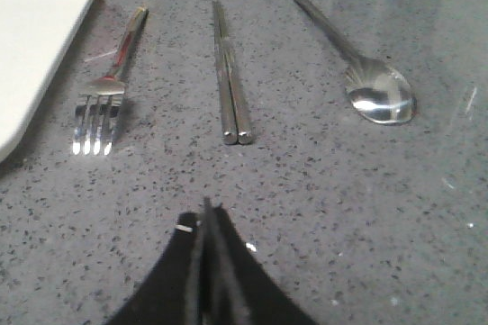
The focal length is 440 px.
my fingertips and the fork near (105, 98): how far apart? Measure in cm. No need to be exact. Approximately 13 cm.
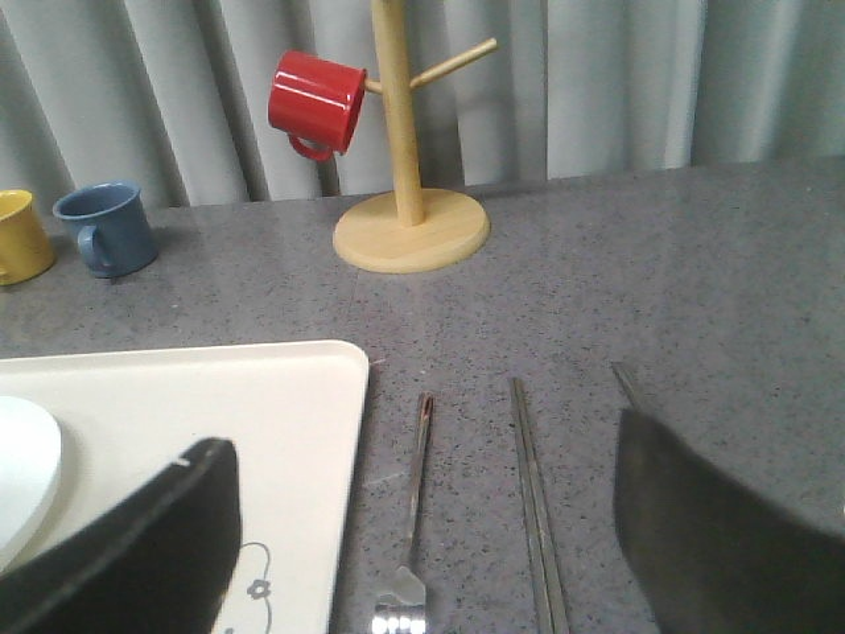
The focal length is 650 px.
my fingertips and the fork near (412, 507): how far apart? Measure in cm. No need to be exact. Approximately 26 cm.
